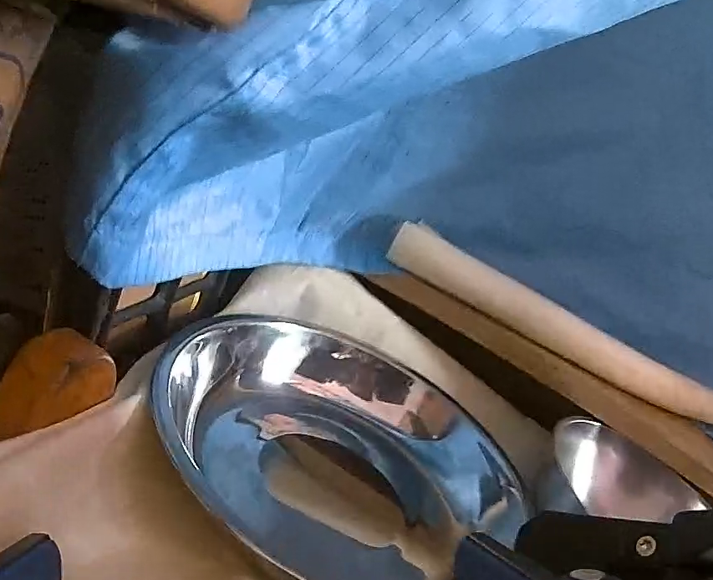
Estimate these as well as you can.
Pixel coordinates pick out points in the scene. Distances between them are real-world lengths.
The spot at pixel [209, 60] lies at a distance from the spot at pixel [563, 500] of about 8 in.
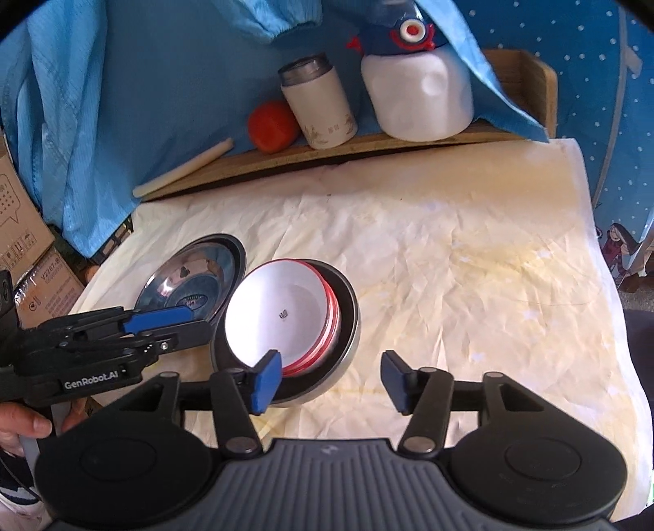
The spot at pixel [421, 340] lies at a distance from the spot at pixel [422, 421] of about 7 in.
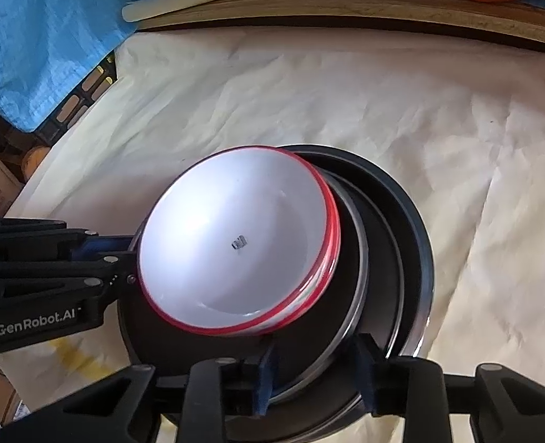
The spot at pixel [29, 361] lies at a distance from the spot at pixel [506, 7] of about 17 in.
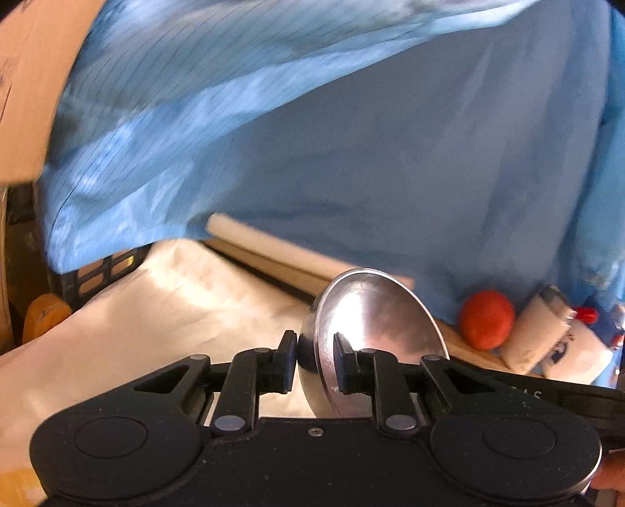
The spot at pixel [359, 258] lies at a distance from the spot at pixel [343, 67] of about 8 in.
